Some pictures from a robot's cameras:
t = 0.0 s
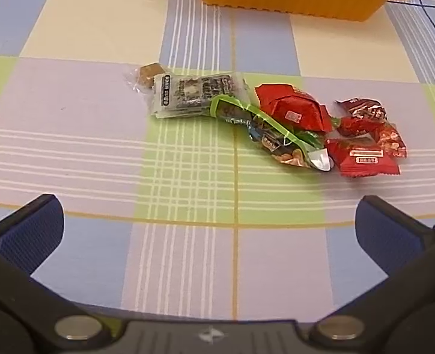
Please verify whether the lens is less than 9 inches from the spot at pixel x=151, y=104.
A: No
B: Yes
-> A
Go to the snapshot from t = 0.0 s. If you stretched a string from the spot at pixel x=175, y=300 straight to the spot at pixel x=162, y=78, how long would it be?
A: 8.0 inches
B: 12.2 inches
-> A
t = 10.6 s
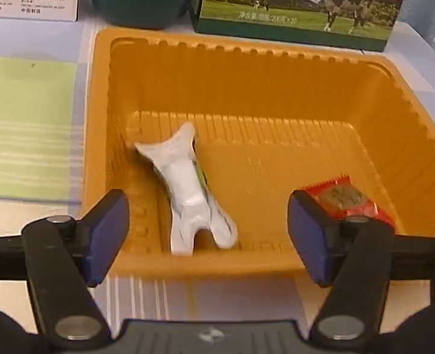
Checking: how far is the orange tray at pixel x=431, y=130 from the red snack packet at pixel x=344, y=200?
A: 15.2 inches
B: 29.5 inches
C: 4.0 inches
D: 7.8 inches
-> C
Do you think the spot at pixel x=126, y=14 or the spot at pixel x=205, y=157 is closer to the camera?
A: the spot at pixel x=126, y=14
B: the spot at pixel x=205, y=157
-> B
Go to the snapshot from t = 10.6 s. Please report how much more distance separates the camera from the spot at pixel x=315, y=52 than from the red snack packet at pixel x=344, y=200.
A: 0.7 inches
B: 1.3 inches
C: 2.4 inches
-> C
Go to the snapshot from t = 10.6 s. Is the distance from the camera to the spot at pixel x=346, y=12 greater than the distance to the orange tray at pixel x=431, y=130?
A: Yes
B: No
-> A
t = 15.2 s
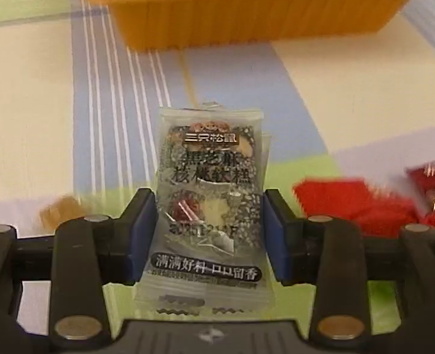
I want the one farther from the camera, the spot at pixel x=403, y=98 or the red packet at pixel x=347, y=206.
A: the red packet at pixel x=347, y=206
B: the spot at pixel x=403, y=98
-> B
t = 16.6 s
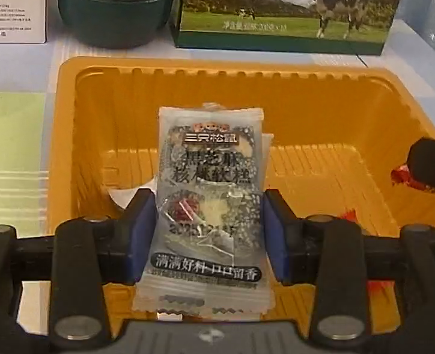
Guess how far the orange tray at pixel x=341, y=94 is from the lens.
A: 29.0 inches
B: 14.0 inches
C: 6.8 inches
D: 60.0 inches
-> B
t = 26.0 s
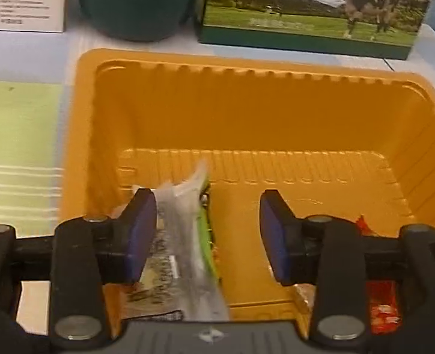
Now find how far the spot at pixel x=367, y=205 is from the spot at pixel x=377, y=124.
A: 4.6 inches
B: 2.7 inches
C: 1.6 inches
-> B
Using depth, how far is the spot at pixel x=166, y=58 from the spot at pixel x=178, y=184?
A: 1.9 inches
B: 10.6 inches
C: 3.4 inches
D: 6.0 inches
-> C
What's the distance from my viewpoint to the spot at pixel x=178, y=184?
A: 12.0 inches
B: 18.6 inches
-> A
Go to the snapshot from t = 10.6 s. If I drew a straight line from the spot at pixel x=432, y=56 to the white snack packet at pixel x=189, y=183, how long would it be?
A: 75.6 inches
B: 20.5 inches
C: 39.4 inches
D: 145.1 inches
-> B
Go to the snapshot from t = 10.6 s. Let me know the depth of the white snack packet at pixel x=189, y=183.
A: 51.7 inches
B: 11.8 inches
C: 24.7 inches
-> B
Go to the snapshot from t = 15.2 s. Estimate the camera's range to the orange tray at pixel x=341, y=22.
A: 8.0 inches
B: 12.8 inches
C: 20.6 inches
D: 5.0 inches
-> B
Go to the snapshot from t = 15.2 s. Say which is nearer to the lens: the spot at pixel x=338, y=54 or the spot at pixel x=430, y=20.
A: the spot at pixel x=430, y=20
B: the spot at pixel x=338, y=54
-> B
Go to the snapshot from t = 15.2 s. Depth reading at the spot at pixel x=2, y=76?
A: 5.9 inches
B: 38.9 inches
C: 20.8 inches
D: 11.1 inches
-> D
